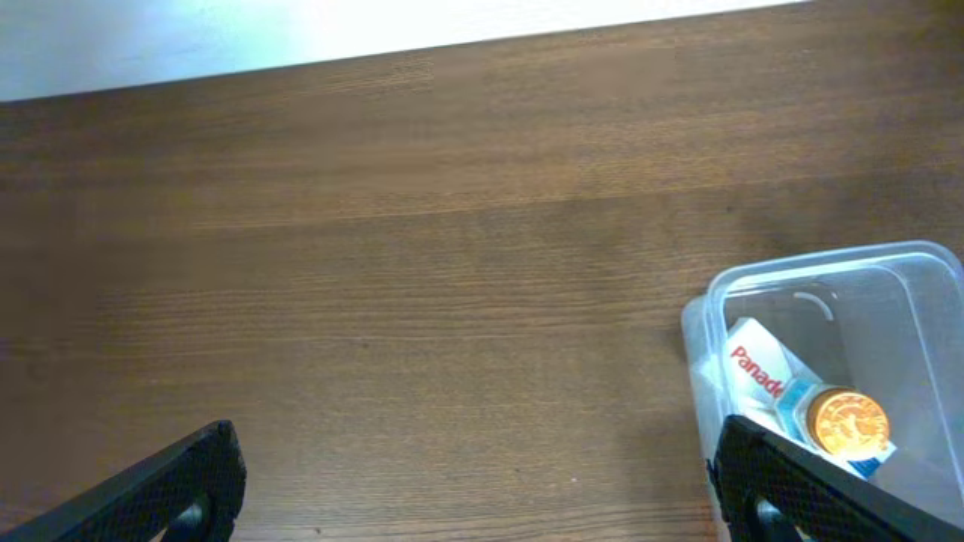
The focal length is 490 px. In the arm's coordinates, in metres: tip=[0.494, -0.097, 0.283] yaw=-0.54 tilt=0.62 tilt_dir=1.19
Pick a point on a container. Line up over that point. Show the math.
Container: pixel (859, 306)
Where the gripper would land: (522, 373)
Offset right in the image ~ 0.245 m
Offset up in the image ~ 0.051 m
Image right, in the arm's axes = (cos(yaw), sin(yaw)) = (cos(-0.54), sin(-0.54)) = (0.858, -0.514)
Image up, in the arm's axes = (-sin(yaw), cos(yaw)) = (0.514, 0.858)
Move = offset right * image right + offset up * image up = 0.245 * (0.858, -0.514) + 0.051 * (0.514, 0.858) = (0.236, -0.082) m
Goal = tip + move = (0.494, -0.097) + (0.236, -0.082) = (0.730, -0.179) m
Length of the move = sqrt(0.236**2 + (-0.082)**2) = 0.250 m
Lined up to begin with (within 0.02 m)? 0.250 >= 0.02, so no
